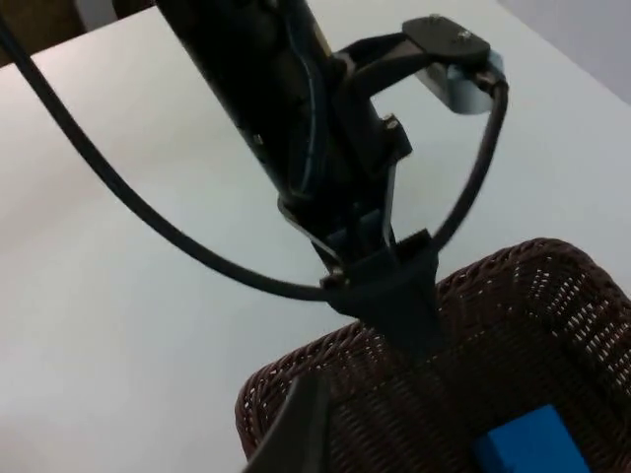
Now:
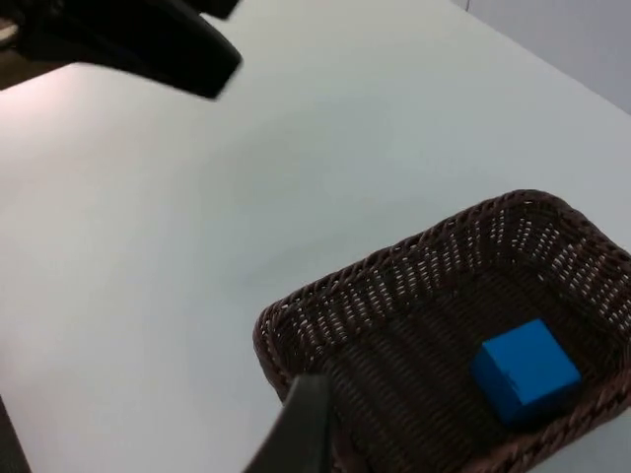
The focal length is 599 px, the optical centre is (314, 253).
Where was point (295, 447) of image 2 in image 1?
on the gripper
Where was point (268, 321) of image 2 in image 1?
[253, 390]
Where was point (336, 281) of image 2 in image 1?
[331, 343]
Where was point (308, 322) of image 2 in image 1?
hidden
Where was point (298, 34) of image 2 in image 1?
hidden
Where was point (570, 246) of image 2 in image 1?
[589, 306]
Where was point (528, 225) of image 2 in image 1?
[546, 276]
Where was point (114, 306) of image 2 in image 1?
[91, 348]
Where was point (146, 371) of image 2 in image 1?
[123, 427]
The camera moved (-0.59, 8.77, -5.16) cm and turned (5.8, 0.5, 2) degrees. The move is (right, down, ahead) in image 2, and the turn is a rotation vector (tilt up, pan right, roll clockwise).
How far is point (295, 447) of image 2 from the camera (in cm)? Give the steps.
In image 1: it moves with the camera, so can't triangulate
Depth ≈ 8.6 cm
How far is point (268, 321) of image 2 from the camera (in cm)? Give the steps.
In image 1: (253, 390)
Lens distortion: small
Without the rotation = (253, 390) rotated by (-5.8, -0.5, -2) degrees = (252, 458)
Disparity in y = 458 − 321 = 137 px
Pixels from centre = 458 − 253 = 205 px
Depth = (focal length × move down − pixels from centre × move ahead) / disparity = (599 × 8.77 − 205 × (-5.16)) / 137 = (5253.23 − (-1057.8)) / 137 = 6311.03 / 137 = 46.1 cm
